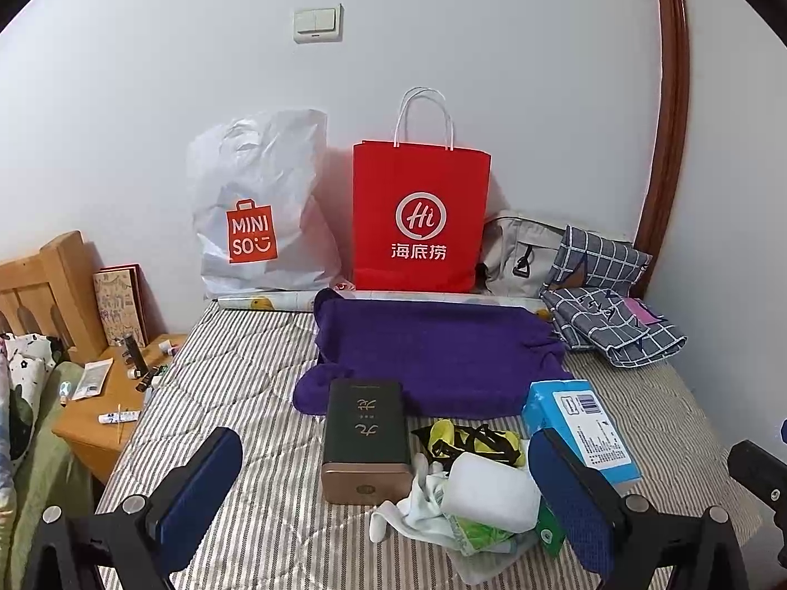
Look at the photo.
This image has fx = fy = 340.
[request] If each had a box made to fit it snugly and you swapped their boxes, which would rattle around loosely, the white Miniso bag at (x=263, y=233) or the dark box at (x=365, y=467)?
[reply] The dark box
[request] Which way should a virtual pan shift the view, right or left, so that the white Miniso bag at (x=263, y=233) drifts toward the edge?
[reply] Right
